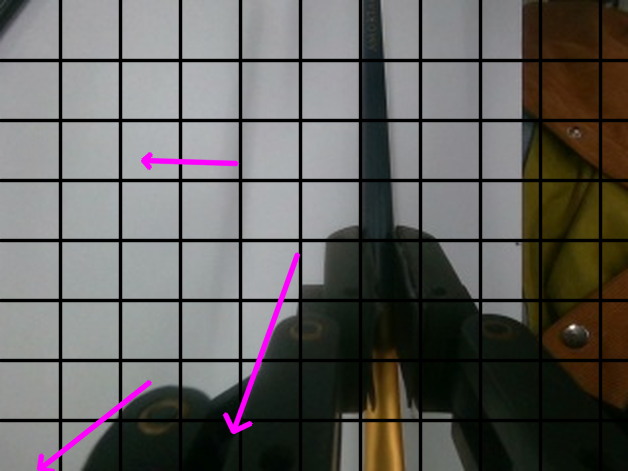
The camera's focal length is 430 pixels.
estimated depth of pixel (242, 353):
17.2 cm
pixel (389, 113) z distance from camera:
19.5 cm
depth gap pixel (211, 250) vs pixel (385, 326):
8.9 cm
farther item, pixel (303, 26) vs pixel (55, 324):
pixel (303, 26)
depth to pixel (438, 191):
19.0 cm
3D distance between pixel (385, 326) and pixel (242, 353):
9.8 cm
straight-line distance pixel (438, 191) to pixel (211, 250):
10.3 cm
